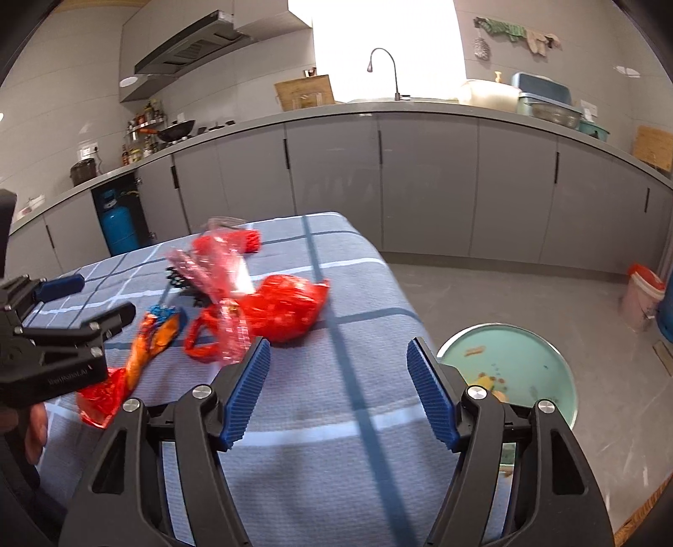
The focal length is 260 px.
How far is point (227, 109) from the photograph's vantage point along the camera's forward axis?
1540 millimetres

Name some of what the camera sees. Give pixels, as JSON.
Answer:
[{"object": "pale green basin", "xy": [542, 336]}]

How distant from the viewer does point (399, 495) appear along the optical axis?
0.097 meters

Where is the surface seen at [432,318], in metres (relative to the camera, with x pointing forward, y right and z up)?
(0.932, 0.362, -0.159)

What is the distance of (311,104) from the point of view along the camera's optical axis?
4.287 feet

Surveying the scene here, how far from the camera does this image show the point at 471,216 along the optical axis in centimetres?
103.2

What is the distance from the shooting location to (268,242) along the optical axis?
40.2 centimetres

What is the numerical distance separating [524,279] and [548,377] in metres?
1.003

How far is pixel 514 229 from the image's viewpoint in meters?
0.990

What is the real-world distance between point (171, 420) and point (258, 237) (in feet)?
1.099

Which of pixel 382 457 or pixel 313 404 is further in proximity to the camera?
pixel 313 404

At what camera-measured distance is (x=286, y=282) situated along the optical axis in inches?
8.26

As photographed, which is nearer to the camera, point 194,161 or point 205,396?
point 205,396

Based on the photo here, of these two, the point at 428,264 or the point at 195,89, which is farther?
the point at 195,89

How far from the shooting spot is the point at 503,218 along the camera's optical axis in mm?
984

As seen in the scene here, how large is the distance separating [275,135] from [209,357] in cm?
114.8

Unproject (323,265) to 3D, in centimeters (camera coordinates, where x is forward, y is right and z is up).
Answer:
(31.9, -1.6, 1.3)

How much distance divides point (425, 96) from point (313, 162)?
0.864 m
